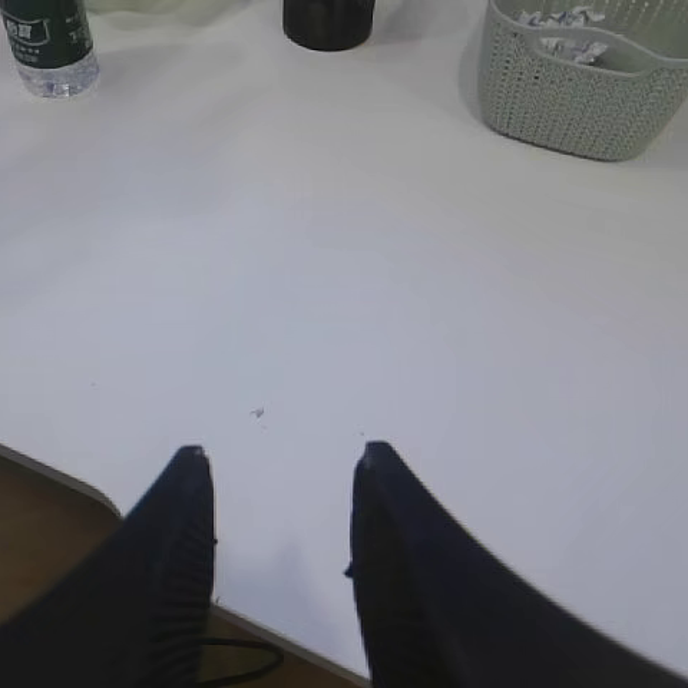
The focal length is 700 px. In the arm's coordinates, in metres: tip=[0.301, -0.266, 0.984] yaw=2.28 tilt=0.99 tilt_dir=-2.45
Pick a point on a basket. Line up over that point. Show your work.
Basket: pixel (594, 80)
Going straight down, the gripper lands at: (260, 647)
Gap right in the picture: about 0.217 m
Gap up in the picture: about 0.329 m
Picture right, in the arm's axes = (cos(yaw), sin(yaw)) = (cos(2.28), sin(2.28)) = (-0.651, 0.759)
Picture up, in the arm's axes = (-sin(yaw), cos(yaw)) = (-0.759, -0.651)
Move = gap right * picture right + gap up * picture up = 0.217 * (-0.651, 0.759) + 0.329 * (-0.759, -0.651) = (-0.391, -0.049) m
Target = tip + move = (0.301, -0.266) + (-0.391, -0.049) = (-0.090, -0.315) m
Length of the move = sqrt((-0.391)^2 + (-0.049)^2) = 0.394 m
Lined up before the move (within 0.02 m)? 0.394 >= 0.02, so no
